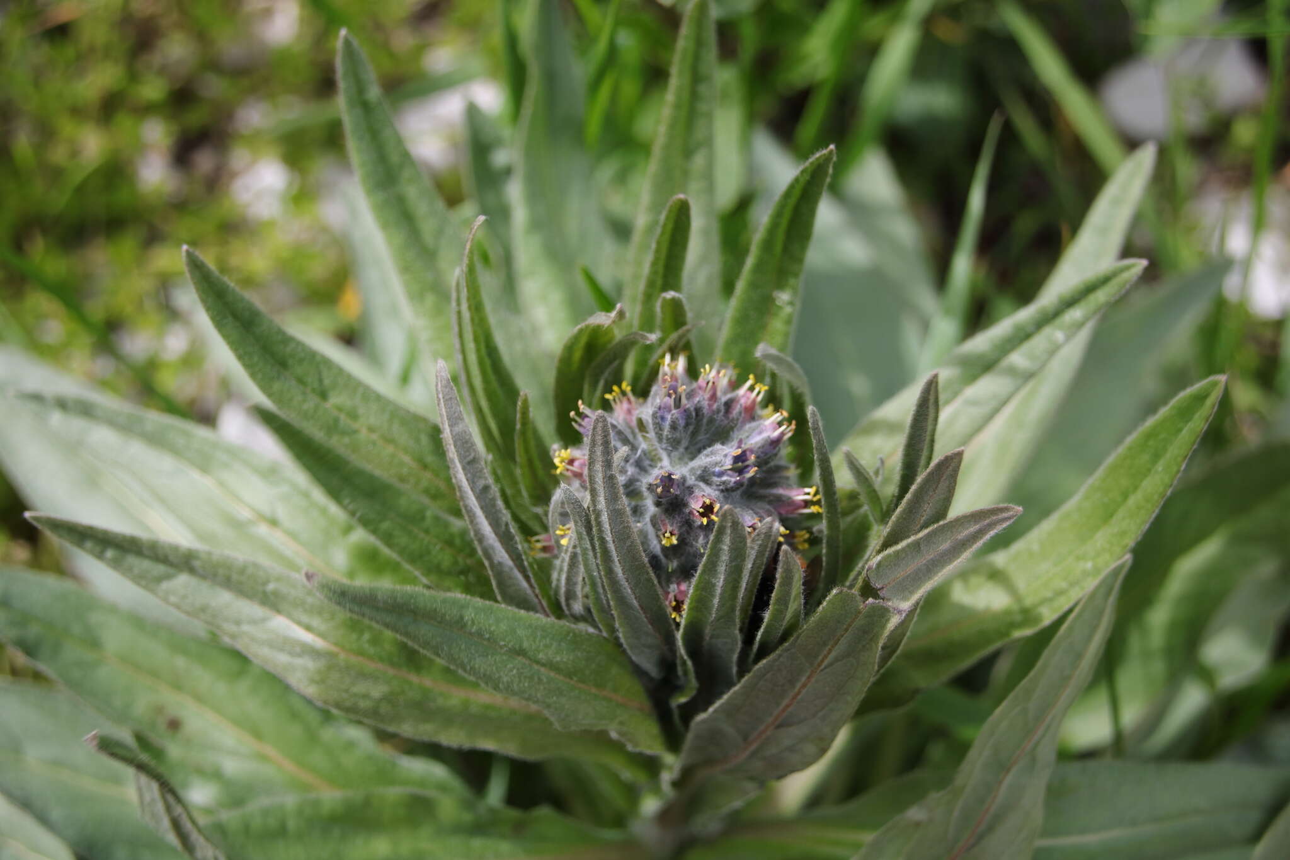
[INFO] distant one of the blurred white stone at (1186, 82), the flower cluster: The blurred white stone
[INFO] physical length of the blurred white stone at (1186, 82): 50 millimeters
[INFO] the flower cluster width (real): 39 millimeters
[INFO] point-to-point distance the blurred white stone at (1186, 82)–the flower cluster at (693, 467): 300 millimeters
